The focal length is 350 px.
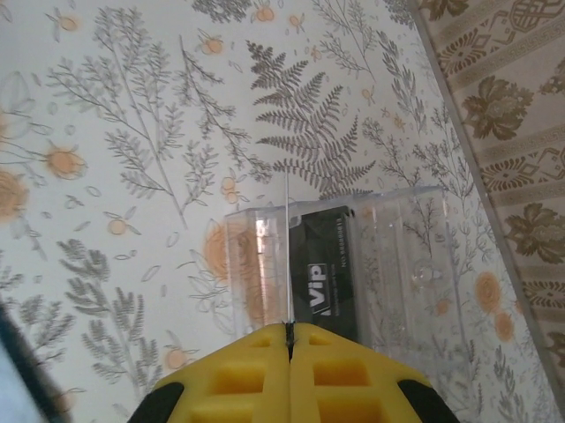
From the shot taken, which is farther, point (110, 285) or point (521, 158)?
point (521, 158)

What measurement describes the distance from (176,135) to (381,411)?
21.6 cm

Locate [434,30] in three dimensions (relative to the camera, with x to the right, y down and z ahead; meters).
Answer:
(0.168, -0.204, 0.384)

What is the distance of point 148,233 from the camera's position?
0.715 ft

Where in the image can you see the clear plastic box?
(406, 256)

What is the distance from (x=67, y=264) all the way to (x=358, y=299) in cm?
16.6

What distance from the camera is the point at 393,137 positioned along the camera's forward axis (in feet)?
1.055

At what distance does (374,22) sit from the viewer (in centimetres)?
33.4

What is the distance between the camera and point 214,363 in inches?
2.76

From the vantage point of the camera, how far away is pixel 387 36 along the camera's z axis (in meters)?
0.339

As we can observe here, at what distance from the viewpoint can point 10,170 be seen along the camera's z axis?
191 millimetres

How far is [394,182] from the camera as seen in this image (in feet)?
1.028

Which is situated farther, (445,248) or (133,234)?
(445,248)

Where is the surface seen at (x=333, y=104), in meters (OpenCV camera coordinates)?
(0.041, -0.092, 0.296)

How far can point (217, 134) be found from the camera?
247 mm

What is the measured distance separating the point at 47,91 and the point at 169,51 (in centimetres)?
8.2

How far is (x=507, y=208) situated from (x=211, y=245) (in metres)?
0.338

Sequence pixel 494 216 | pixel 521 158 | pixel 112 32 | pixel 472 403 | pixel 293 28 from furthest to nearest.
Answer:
pixel 494 216, pixel 521 158, pixel 472 403, pixel 293 28, pixel 112 32
